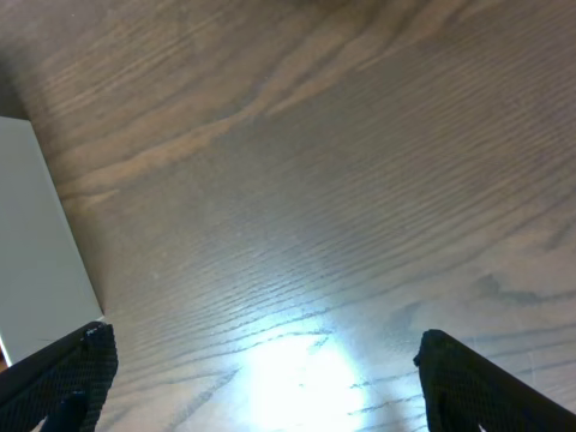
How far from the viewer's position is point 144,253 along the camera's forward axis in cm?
32.6

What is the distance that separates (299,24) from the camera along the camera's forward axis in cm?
29.2

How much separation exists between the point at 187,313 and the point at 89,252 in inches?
4.03

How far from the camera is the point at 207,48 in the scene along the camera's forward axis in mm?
300

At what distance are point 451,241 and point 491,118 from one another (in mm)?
94

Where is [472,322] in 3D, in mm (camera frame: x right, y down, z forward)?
(141, 82, 308)

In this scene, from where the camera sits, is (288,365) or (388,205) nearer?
(388,205)

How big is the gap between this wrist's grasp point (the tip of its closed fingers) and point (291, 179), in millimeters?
221

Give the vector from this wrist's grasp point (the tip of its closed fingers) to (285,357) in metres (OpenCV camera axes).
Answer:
(0.003, 0.083, 0.231)

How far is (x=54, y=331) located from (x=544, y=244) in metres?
0.364

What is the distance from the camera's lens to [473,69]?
0.934 ft

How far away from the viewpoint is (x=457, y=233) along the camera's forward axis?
0.300 metres

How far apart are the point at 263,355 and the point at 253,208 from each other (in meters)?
0.125

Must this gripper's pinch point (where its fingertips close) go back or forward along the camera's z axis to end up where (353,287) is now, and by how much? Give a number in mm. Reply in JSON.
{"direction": "forward", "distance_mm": 218}

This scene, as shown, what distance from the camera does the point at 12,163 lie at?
0.289m

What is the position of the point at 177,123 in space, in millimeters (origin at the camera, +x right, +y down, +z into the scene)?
(-90, -75, 310)

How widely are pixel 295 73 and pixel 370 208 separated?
0.385 ft

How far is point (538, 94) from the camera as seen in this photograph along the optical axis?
0.928ft

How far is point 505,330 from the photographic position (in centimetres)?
30.6

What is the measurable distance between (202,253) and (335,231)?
0.364ft

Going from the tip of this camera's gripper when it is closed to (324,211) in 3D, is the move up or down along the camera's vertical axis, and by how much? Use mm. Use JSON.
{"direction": "up", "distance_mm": 38}

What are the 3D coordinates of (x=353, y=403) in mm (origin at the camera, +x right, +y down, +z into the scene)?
(54, 155, 325)

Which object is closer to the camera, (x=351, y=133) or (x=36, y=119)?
(x=351, y=133)

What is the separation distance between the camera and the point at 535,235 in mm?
295
